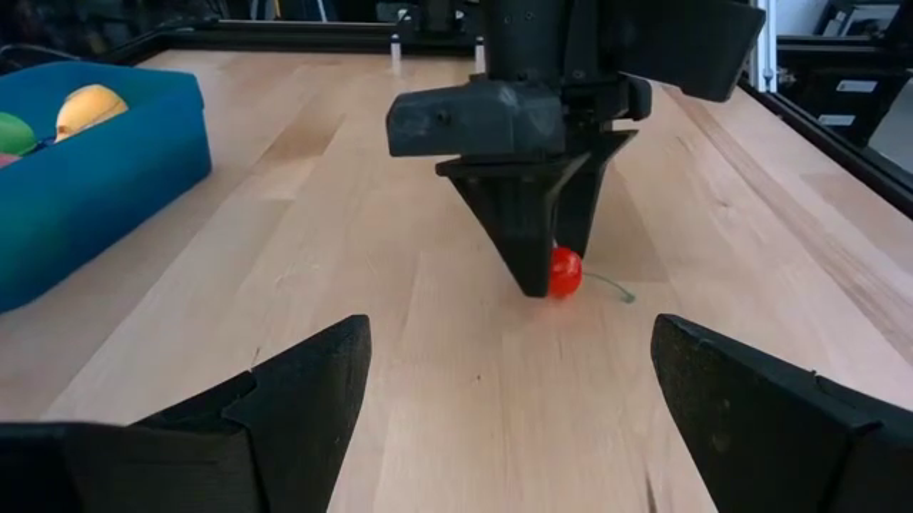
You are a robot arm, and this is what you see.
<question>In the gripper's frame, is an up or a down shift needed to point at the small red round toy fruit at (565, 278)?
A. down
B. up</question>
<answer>A.</answer>
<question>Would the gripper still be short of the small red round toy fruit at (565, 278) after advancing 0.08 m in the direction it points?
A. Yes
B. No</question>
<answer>A.</answer>
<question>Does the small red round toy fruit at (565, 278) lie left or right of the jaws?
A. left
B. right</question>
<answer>B.</answer>
